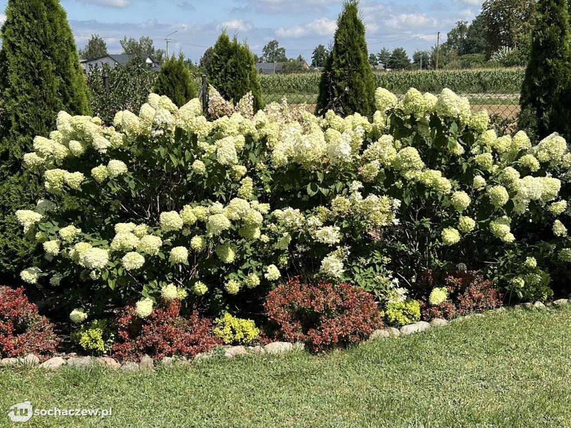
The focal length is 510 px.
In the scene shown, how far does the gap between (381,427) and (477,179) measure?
2.14 meters

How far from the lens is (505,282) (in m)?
4.49

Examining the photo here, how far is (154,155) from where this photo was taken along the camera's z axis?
3629mm

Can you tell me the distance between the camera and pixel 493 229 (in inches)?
158

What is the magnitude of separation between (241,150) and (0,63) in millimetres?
2683

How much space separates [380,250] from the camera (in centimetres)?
416

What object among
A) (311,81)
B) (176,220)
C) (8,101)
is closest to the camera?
(176,220)

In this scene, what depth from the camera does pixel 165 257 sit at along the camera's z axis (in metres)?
3.73

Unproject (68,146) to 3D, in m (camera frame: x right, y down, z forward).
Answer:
(-1.59, -0.50, 3.74)

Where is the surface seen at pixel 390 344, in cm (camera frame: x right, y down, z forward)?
(76, 95, 371)

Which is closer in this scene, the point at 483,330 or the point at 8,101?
the point at 483,330

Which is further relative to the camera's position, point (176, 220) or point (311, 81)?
point (311, 81)

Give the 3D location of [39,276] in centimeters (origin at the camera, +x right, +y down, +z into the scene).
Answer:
(-204, 52, 423)

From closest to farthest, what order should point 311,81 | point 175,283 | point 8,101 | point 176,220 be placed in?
point 176,220
point 175,283
point 8,101
point 311,81

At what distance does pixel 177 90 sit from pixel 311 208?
4825 millimetres

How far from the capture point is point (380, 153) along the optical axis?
3.87 metres

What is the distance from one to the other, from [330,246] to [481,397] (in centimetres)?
151

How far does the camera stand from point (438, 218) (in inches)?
174

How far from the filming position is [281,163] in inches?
152

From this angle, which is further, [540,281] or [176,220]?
[540,281]

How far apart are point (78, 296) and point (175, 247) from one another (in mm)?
976

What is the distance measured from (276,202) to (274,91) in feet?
91.3

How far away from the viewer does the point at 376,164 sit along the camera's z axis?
3.83 meters
